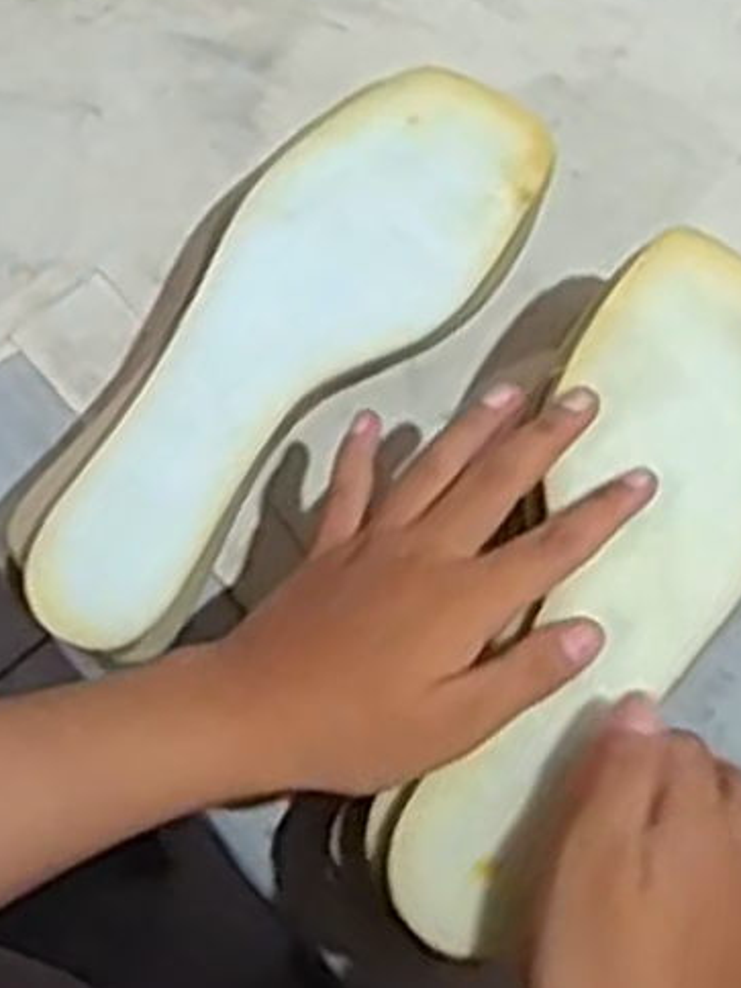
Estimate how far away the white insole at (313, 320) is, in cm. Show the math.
Endpoints: (508, 95), (26, 606)
Actual span ≈ 24.8 cm
Apparent span = √((508 - 26)² + (606 - 95)²) = 702 px
Focal length ≈ 1620 px
Distance = focal length × actual span / apparent span = 1620 × 24.8 / 702 = 57.2 cm
